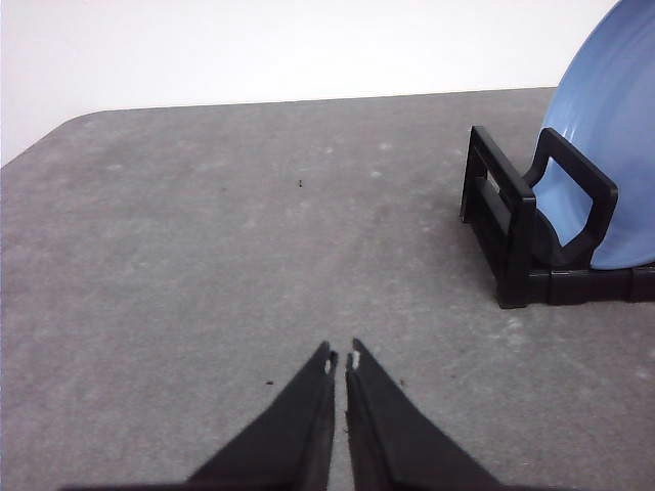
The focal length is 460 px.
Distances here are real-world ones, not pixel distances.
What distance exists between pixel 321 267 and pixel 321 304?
42 mm

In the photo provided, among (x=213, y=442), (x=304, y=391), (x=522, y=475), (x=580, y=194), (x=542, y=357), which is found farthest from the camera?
(x=580, y=194)

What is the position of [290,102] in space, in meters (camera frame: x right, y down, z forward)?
(-0.076, -0.214, 0.702)

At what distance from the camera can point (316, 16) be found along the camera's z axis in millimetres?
644

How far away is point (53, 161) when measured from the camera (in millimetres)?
549

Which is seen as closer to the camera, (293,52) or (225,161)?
(225,161)

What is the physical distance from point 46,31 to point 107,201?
36.6cm

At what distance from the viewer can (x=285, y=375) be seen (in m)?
0.262

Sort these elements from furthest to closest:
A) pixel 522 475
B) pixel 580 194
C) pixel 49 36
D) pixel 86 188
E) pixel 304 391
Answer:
pixel 49 36
pixel 86 188
pixel 580 194
pixel 522 475
pixel 304 391

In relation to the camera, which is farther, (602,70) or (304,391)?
(602,70)

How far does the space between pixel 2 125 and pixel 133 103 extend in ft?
0.678

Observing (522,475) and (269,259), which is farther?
(269,259)

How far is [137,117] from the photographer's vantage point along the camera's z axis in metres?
0.676

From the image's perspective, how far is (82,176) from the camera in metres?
0.508

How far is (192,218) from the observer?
417 millimetres

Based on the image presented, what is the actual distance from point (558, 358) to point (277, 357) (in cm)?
16.0

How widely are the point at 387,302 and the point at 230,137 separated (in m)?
0.369

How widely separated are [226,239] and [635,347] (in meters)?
0.295

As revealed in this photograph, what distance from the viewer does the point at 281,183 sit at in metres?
0.470

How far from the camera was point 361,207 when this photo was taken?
42.2 centimetres

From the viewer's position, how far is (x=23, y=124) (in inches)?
27.96

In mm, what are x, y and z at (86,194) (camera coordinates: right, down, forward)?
(-254, -50, 467)

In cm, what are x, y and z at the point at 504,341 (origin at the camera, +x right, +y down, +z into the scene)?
(9.7, 5.7, 27.7)
